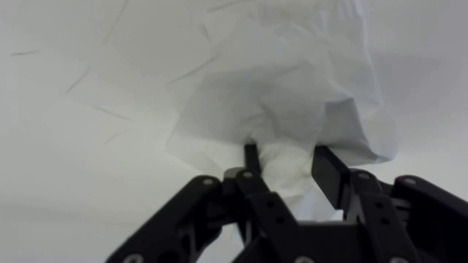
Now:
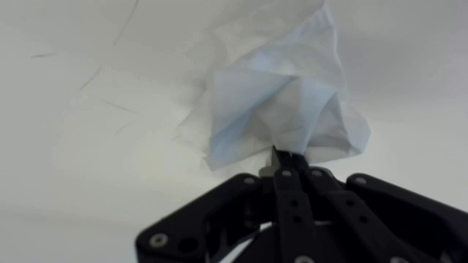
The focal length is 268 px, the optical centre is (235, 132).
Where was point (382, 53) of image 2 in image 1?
[417, 57]
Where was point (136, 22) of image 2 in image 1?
[129, 15]
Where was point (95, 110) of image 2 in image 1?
[83, 115]
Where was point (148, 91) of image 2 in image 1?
[142, 95]
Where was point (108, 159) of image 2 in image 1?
[97, 169]
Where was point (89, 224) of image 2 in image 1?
[78, 239]
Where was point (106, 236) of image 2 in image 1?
[97, 252]
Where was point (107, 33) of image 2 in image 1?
[95, 29]
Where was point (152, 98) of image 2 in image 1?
[147, 104]
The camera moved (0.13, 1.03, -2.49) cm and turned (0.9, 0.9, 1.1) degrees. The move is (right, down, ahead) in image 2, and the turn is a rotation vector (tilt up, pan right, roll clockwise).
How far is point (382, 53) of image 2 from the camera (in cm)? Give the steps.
In image 1: (417, 57)
Lens distortion: small
Corrected for the turn = (417, 57) rotated by (-0.9, -0.9, -1.1) degrees = (409, 59)
Parallax in x = 409 − 382 = 27 px
Pixels from centre = 409 − 235 = 174 px
Depth = (focal length × move right − pixels from centre × move ahead) ÷ parallax = (268 × 0.13 − 174 × (-2.49)) ÷ 27 = (34.84 − (-433.26)) ÷ 27 = 468.1 ÷ 27 = 17.3 cm
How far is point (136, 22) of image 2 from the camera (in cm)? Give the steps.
In image 1: (129, 15)
Lens distortion: small
Corrected for the turn = (129, 15) rotated by (-0.9, -0.9, -1.1) degrees = (123, 21)
Parallax in x = 123 − 136 = -13 px
Pixels from centre = 123 − 235 = -112 px
Depth = (focal length × move right − pixels from centre × move ahead) ÷ parallax = (268 × 0.13 − (-112) × (-2.49)) ÷ (-13) = (34.84 − 278.88) ÷ (-13) = -244.04 ÷ (-13) = 18.8 cm
